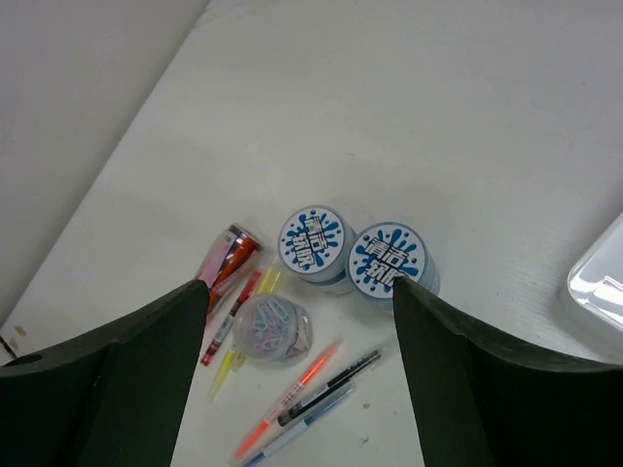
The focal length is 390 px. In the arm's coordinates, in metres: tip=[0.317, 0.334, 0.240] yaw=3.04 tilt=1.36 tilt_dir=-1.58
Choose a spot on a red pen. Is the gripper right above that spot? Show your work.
Red pen: at (254, 279)
Where the gripper would land: (411, 362)
Offset right in the image ≈ -0.151 m
Offset up in the image ≈ 0.094 m
Image right, in the arm's axes = (cos(yaw), sin(yaw)) = (cos(3.04), sin(3.04)) = (-0.995, 0.101)
Image up, in the arm's axes = (-sin(yaw), cos(yaw)) = (-0.101, -0.995)
Move = offset right * image right + offset up * image up = -0.151 * (-0.995, 0.101) + 0.094 * (-0.101, -0.995) = (0.141, -0.109) m
Goal = tip + move = (0.317, 0.334) + (0.141, -0.109) = (0.458, 0.225) m
Length of the move = sqrt(0.141^2 + (-0.109)^2) = 0.178 m
Lined up (within 0.02 m)? 0.178 >= 0.02, so no
